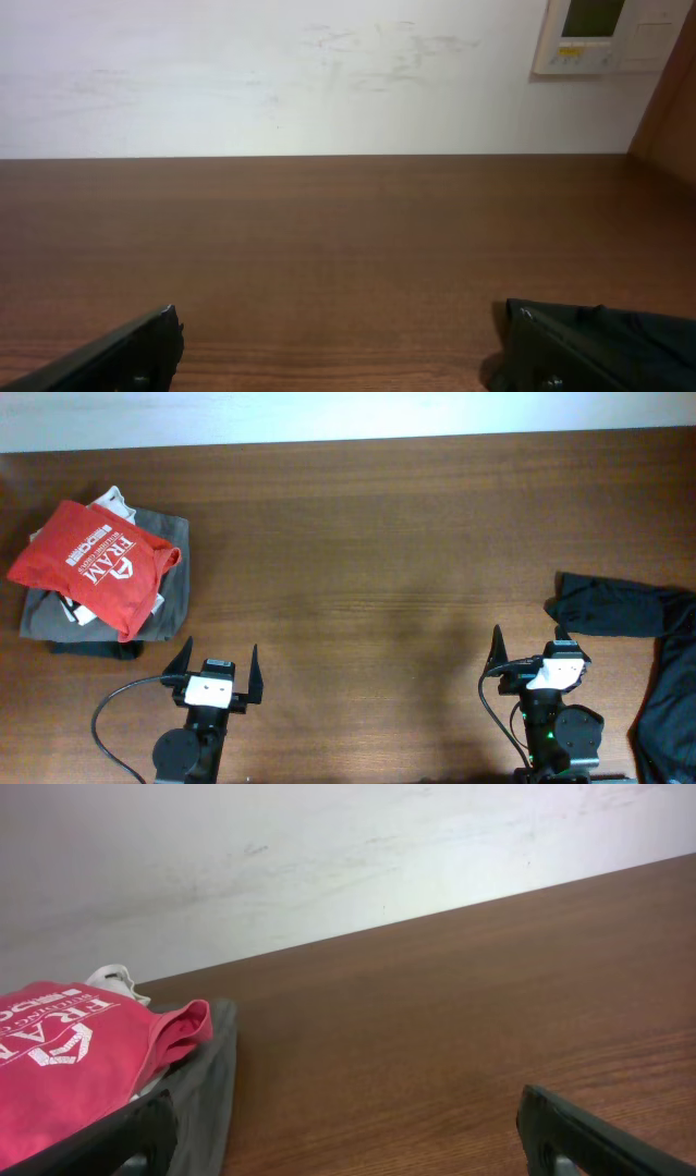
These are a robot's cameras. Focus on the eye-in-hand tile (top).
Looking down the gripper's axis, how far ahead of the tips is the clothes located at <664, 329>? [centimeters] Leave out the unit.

14.3

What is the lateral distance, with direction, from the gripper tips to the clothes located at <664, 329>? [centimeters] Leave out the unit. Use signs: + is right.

25.7

